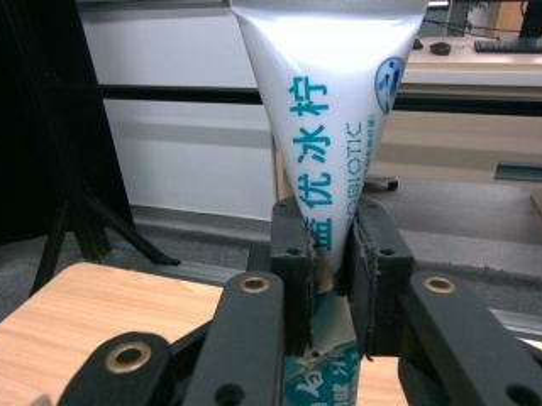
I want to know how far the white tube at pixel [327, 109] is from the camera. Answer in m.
I'd estimate 0.074 meters.

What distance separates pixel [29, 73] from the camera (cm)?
Looks like 111.3 centimeters.

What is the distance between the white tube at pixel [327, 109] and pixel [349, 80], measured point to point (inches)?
It comes to 0.3 inches.

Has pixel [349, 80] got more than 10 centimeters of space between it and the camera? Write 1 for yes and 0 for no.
0

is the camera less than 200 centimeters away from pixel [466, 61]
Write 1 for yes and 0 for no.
1

